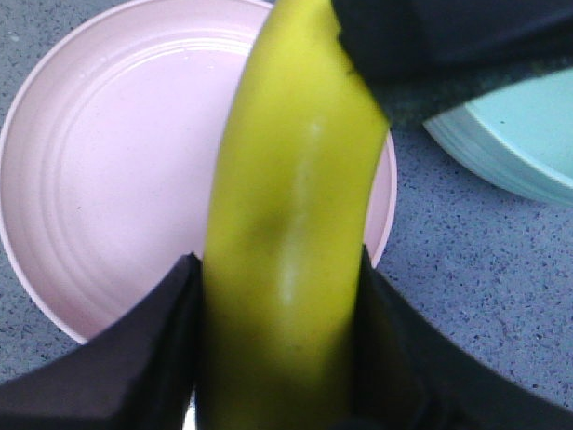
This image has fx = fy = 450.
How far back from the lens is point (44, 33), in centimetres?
I'd estimate 26.1 cm.
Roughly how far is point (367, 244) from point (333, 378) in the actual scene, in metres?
About 0.136 m.
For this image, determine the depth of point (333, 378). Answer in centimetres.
10.7 cm from the camera.
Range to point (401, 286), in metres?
0.255 m or so.
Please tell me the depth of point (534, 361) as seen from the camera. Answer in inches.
Around 10.1 in.
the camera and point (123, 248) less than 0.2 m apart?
no
